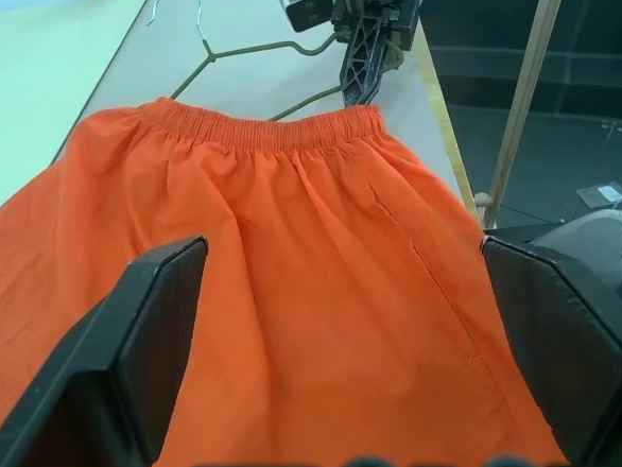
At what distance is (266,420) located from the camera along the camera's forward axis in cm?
21.7

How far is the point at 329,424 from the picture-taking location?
0.21 metres

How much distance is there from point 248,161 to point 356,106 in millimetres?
98

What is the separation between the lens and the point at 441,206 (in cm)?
27.2

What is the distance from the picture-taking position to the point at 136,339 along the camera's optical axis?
0.209ft

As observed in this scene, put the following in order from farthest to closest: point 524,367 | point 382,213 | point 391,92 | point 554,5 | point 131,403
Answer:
point 554,5
point 391,92
point 382,213
point 524,367
point 131,403

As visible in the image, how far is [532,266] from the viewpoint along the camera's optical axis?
0.08 metres

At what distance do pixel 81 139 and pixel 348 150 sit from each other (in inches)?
8.76

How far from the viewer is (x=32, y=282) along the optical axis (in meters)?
0.29

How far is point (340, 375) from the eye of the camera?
228 millimetres

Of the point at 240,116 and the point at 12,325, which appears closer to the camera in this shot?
the point at 12,325

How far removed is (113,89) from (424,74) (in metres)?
0.36

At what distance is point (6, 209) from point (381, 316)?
0.31 metres

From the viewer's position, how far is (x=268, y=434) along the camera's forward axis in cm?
21.4

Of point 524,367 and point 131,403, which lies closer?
point 131,403

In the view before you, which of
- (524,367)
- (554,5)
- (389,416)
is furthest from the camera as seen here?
(554,5)

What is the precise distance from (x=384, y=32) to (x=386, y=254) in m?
0.18

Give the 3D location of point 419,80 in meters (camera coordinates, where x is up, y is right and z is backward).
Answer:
(0.146, 0.103, -0.396)

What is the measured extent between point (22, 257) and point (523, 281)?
0.34 metres

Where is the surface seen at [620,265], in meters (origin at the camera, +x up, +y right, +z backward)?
(-0.030, 0.283, -0.382)

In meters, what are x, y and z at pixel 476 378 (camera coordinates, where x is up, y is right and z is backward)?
(-0.073, 0.083, -0.210)

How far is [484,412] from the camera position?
20.2 centimetres

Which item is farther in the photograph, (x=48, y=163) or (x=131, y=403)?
(x=48, y=163)
